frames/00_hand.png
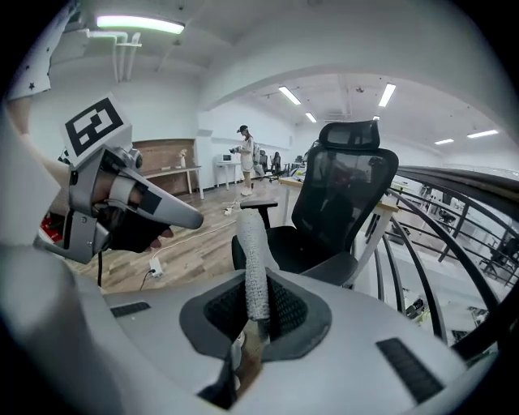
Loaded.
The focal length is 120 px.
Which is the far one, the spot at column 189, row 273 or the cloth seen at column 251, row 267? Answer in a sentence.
Between the spot at column 189, row 273 and the cloth seen at column 251, row 267, the one lying at greater depth is the spot at column 189, row 273.
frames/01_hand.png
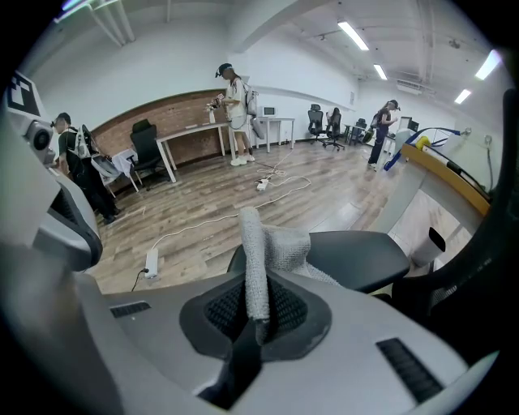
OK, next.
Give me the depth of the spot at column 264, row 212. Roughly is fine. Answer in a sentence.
In this image, the depth of the spot at column 264, row 212 is roughly 1.13 m.
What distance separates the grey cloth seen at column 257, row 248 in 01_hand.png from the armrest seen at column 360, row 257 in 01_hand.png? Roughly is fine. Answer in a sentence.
Measured point to point, the grey cloth seen at column 257, row 248 in 01_hand.png and the armrest seen at column 360, row 257 in 01_hand.png are 0.12 m apart.
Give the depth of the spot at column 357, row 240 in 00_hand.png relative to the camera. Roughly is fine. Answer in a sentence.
Seen from the camera, the spot at column 357, row 240 in 00_hand.png lies at a depth of 1.27 m.
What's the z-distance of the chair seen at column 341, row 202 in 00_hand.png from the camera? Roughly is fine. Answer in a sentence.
The scene depth at the chair seen at column 341, row 202 in 00_hand.png is 0.53 m.
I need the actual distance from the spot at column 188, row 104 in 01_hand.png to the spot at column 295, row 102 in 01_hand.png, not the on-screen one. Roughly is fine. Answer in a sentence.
The spot at column 188, row 104 in 01_hand.png and the spot at column 295, row 102 in 01_hand.png are 2.61 m apart.
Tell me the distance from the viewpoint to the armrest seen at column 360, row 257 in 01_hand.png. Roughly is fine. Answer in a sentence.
The distance from the camera to the armrest seen at column 360, row 257 in 01_hand.png is 0.11 m.
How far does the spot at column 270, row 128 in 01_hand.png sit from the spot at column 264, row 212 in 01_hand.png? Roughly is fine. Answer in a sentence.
Between the spot at column 264, row 212 in 01_hand.png and the spot at column 270, row 128 in 01_hand.png, the distance is 2.66 m.
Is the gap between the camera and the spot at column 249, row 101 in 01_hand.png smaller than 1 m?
No
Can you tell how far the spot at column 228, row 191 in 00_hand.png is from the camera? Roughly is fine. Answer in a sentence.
Relative to the camera, the spot at column 228, row 191 in 00_hand.png sits at a depth of 3.22 m.
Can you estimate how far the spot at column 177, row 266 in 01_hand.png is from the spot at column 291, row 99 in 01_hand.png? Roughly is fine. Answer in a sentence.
The direct distance between the spot at column 291, row 99 in 01_hand.png and the spot at column 177, row 266 in 01_hand.png works out to 3.96 m.
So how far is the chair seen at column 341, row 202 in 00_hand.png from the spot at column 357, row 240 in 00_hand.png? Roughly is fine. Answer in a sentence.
The distance from the chair seen at column 341, row 202 in 00_hand.png to the spot at column 357, row 240 in 00_hand.png is 1.18 m.
